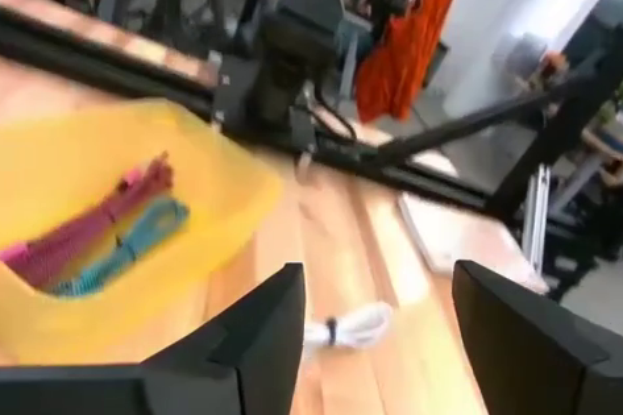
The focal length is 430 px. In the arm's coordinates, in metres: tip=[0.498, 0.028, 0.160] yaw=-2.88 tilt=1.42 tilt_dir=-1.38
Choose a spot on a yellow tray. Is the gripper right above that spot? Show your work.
Yellow tray: pixel (74, 164)
Where the gripper would land: below the image
Gap right in the image ≈ -0.149 m
Gap up in the image ≈ 0.166 m
Image right, in the arm's axes = (cos(yaw), sin(yaw)) = (cos(-2.88), sin(-2.88)) = (-0.966, -0.259)
Image up, in the arm's axes = (-sin(yaw), cos(yaw)) = (0.259, -0.966)
Move = gap right × image right + gap up × image up = -0.149 × (-0.966, -0.259) + 0.166 × (0.259, -0.966) = (0.187, -0.122) m
New position = tip + move = (0.498, 0.028) + (0.187, -0.122) = (0.685, -0.094) m
Distance to move = √(0.187² + (-0.122)²) = 0.223 m
Lined up (within 0.02 m)? 0.223 ≥ 0.02, so no
